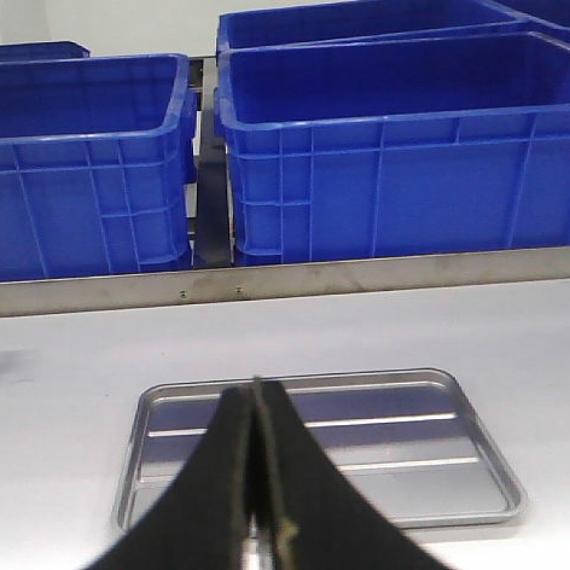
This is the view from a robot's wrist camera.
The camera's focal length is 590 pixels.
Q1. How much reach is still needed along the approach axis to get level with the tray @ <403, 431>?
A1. 9.7 in.

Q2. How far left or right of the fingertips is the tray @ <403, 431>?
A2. 4.2 in to the right.

